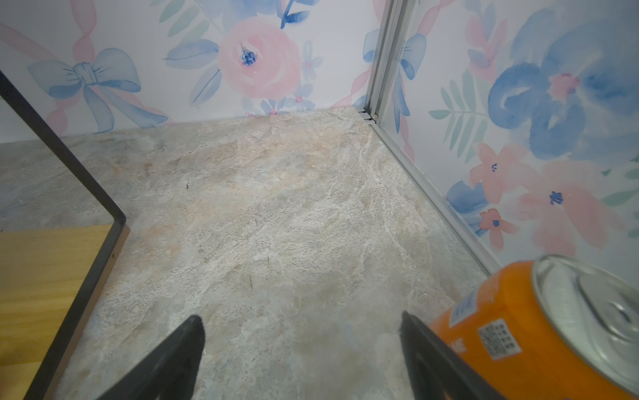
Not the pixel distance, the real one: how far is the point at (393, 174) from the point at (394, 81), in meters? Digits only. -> 0.217
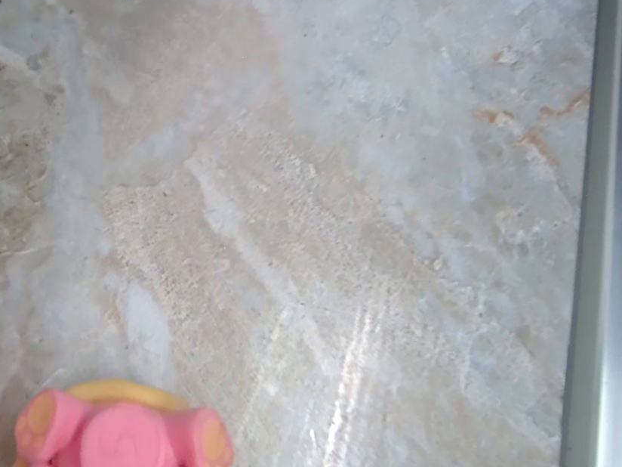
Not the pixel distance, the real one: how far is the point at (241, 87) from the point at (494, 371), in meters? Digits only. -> 0.118
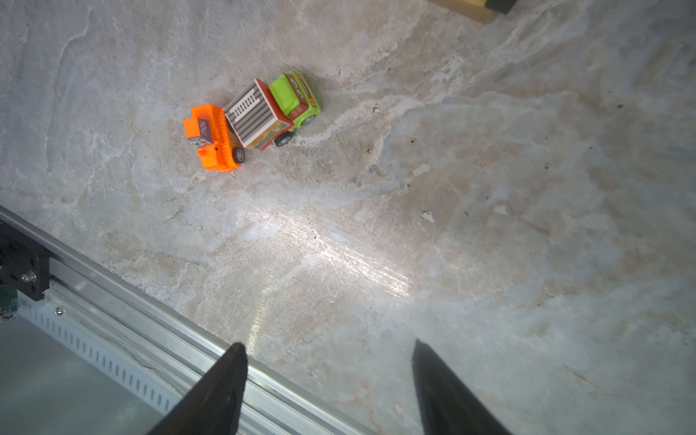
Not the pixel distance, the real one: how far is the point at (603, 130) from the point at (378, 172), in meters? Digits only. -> 0.121
